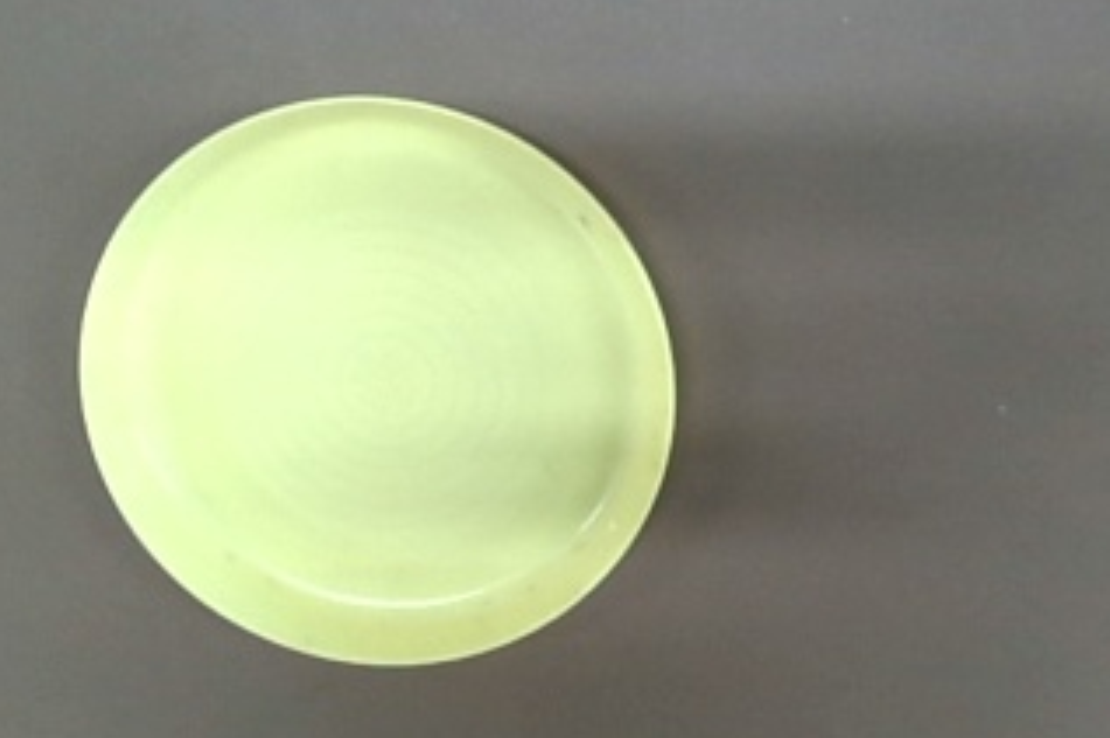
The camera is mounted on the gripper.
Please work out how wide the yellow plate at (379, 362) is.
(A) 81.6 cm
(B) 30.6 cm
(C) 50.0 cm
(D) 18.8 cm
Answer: D
